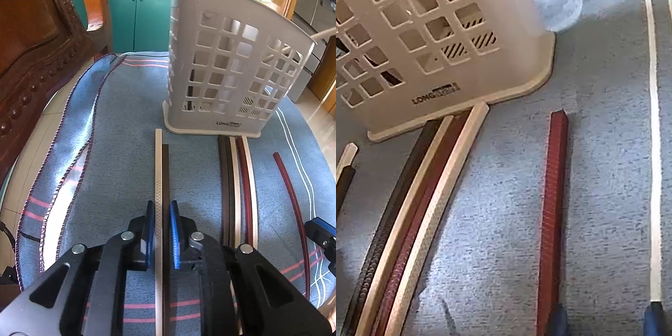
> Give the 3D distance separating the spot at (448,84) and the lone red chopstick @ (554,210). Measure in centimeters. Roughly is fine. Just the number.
11
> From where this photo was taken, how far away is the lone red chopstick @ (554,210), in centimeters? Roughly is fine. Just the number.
16
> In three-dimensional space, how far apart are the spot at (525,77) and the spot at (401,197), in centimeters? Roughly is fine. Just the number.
9
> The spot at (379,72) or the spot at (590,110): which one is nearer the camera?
spot at (590,110)
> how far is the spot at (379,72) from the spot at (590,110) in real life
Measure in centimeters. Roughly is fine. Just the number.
13
